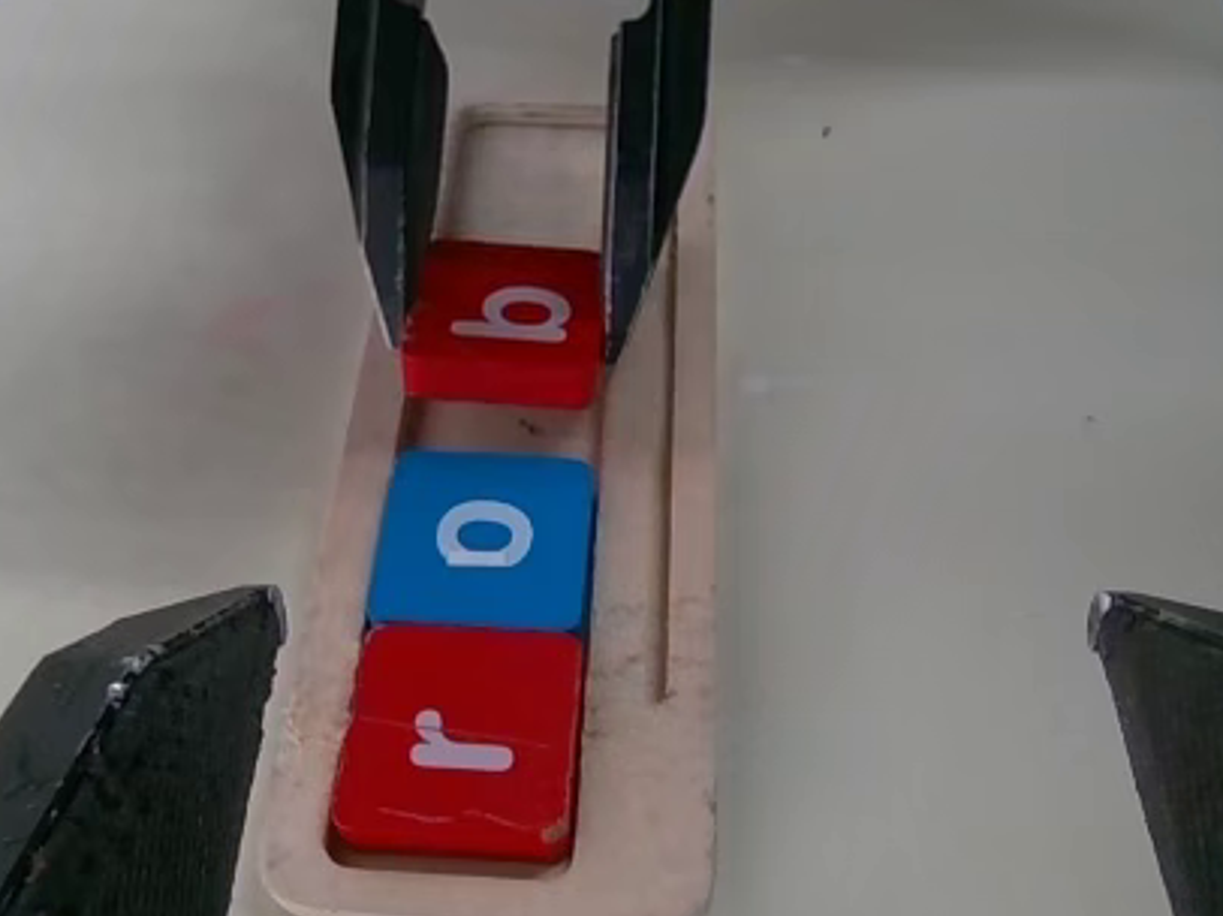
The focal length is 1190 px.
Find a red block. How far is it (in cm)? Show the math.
Location: (465, 733)
Edges: (348, 736), (576, 749)
Size in the image = sqrt((576 - 348)^2 + (749 - 736)^2) = 228 px
Actual size ≈ 3.1 cm
Distance from the camera = focal length * actual size / size in the image = 1190 * 3.1 / 228 = 16.2 cm
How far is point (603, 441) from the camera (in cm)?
19.0
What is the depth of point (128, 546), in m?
0.190
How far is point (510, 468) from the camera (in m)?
0.184
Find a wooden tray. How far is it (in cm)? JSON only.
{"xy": [525, 161], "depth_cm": 22.6}
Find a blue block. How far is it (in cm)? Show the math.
Location: (483, 534)
Edges: (380, 535), (591, 546)
Size in the image = sqrt((591 - 380)^2 + (546 - 535)^2) = 211 px
Actual size ≈ 3.2 cm
Distance from the camera = focal length * actual size / size in the image = 1190 * 3.2 / 211 = 18.0 cm
